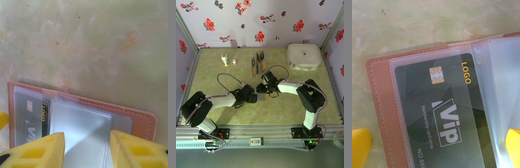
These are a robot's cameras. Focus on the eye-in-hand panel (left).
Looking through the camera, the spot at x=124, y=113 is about 10 centimetres away.
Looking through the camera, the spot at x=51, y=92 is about 13 centimetres away.
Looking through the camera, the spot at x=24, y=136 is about 16 centimetres away.
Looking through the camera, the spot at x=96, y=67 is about 11 centimetres away.
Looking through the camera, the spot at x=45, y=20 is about 13 centimetres away.
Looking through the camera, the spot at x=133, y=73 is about 9 centimetres away.
